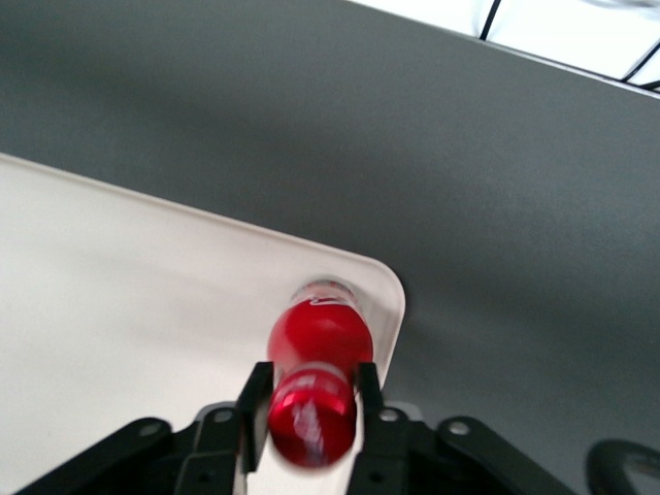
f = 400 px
Operator: From where this photo was taken, how far away is the tray at (125,290) in m?
Robot: Maybe 0.308 m.
Operator: Is the camera closer to the surface at (434,333) than to the coke bottle at (317,361)? (Y/N)
Robot: N.
Operator: How far off is the surface at (428,76) from whoever took this picture in m?
Robot: About 0.303 m.
Operator: Tell me the distance between the camera and the surface at (397,107). (in m)
Robot: 0.304 m.
Operator: How far off is the surface at (578,360) from whoever took this picture in m?
Robot: Its depth is about 0.306 m.
Operator: is the camera less than 0.22 m away from the surface at (599,405)
(Y/N)
Robot: N.
Operator: camera to the surface at (514,270) distance pls
(in m)
Robot: It's roughly 0.305 m from the lens.
